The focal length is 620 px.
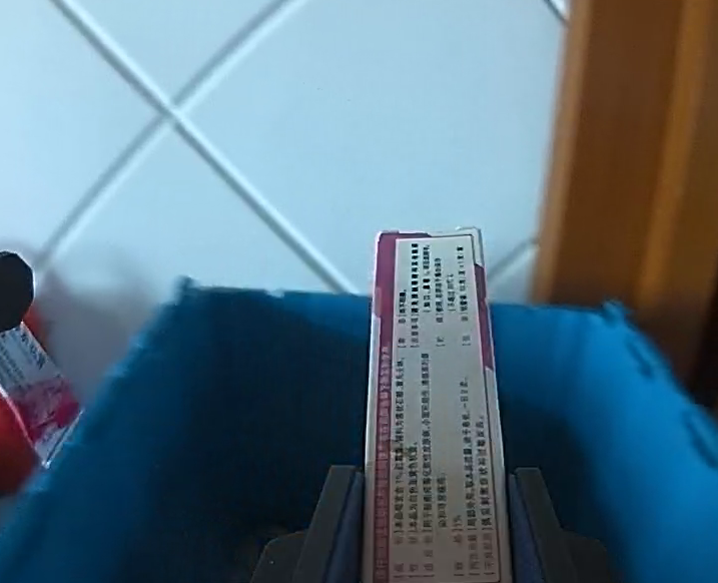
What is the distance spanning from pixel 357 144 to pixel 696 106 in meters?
0.372

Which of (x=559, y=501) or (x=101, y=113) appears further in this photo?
(x=101, y=113)

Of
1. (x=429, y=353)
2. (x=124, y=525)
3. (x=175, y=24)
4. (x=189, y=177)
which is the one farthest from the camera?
(x=189, y=177)

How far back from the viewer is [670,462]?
361 mm

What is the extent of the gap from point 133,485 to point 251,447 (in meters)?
0.221

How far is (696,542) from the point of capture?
0.310m

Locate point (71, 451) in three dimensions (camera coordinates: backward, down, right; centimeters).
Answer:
(-29.7, 8.2, -15.6)

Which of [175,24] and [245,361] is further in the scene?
[175,24]

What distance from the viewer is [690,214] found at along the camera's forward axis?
59.3 cm

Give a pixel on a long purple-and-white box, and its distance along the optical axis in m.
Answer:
[432,431], 0.118 m

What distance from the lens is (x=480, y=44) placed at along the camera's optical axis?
654 mm

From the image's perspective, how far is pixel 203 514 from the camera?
0.489 meters

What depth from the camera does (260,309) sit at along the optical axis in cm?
54.4

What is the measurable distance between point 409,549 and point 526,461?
0.508m

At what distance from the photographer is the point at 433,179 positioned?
27.89 inches

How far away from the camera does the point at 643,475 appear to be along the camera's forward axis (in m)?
0.396

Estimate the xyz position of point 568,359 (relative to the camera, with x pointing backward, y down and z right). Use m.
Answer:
(-0.542, 0.062, 0.191)

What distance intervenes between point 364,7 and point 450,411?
0.610m
